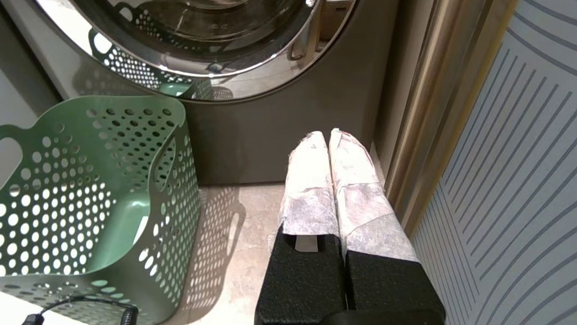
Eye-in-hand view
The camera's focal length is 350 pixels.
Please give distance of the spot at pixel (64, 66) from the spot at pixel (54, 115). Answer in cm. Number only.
9.6

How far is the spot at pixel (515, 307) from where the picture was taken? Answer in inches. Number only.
9.9

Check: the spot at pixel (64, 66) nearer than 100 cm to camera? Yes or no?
Yes

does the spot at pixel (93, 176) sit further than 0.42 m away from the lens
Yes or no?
Yes

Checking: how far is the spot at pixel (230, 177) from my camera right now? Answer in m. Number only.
0.889

